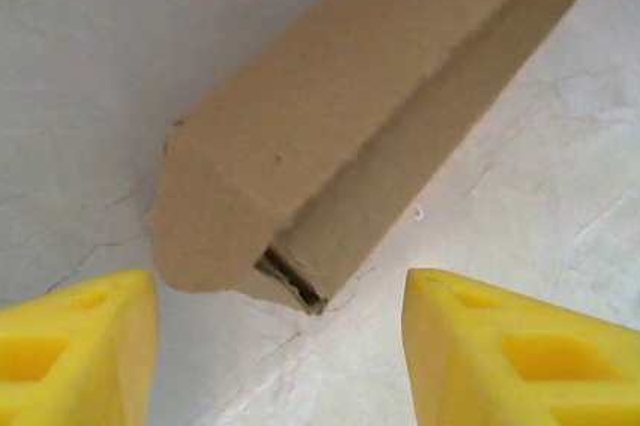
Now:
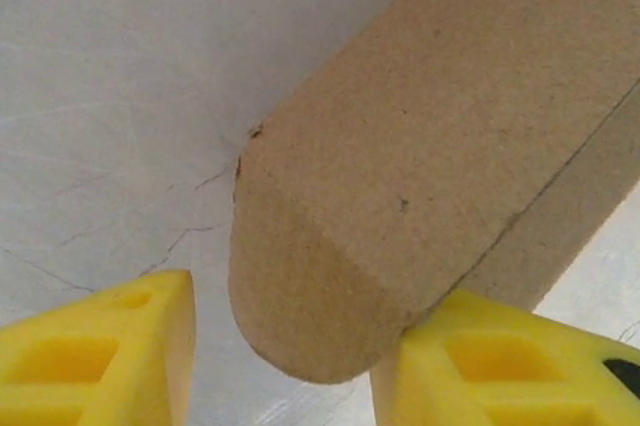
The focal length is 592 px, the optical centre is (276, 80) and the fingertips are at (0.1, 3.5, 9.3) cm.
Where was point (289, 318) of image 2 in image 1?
[198, 251]
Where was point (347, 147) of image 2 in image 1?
[242, 128]
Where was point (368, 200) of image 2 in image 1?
[255, 158]
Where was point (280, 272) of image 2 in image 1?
[193, 217]
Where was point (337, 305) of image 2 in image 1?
[233, 227]
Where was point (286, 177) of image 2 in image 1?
[200, 149]
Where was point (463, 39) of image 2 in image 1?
[319, 61]
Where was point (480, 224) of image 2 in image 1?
[323, 168]
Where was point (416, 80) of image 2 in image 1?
[289, 86]
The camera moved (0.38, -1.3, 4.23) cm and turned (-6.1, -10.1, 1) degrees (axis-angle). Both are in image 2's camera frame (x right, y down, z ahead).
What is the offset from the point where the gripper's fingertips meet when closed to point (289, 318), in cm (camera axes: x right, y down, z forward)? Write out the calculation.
In image 1: (198, 251)
Lens distortion: small
With the camera's turn undone = (198, 251) rotated by (6.1, 10.1, -1) degrees = (306, 184)
Disparity in y = 184 - 318 = -134 px
Pixels from centre = 184 - 80 = 104 px
Depth = (focal length × move down - pixels from centre × move ahead) / disparity = (592 × (-1.3) - 104 × 4.23) / (-134) = (-769.6 - 439.92) / (-134) = -1209.52 / (-134) = 9.0 cm
Right of the camera = (x - centre x) × depth / focal length = (289 - 276) × 9.0 / 592 = 0.2 cm
Down from the camera = (y - centre y) × depth / focal length = (318 - 80) × 9.0 / 592 = 3.6 cm
From the fingertips = (right, down, depth) - fingertips = (0.2, 3.6, 9.0) - (0.1, 3.5, 9.3) = (0.1, 0.1, -0.3) cm
Between the fingers? yes
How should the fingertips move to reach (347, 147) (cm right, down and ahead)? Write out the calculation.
In image 1: (242, 128)
Lens distortion: small
With the camera's turn undone = (242, 128) rotated by (6.1, 10.1, -1) degrees = (347, 64)
Disparity in y = 64 - 147 = -83 px
Pixels from centre = 64 - 80 = -16 px
Depth = (focal length × move down - pixels from centre × move ahead) / disparity = (592 × (-1.3) - (-16) × 4.23) / (-83) = (-769.6 - (-67.68)) / (-83) = -701.92 / (-83) = 8.5 cm
Right of the camera = (x - centre x) × depth / focal length = (347 - 276) × 8.5 / 592 = 1.0 cm
Down from the camera = (y - centre y) × depth / focal length = (147 - 80) × 8.5 / 592 = 1.0 cm
From the fingertips = (right, down, depth) - fingertips = (1.0, 1.0, 8.5) - (0.1, 3.5, 9.3) = (0.9, -2.5, -0.8) cm
Between the fingers? no
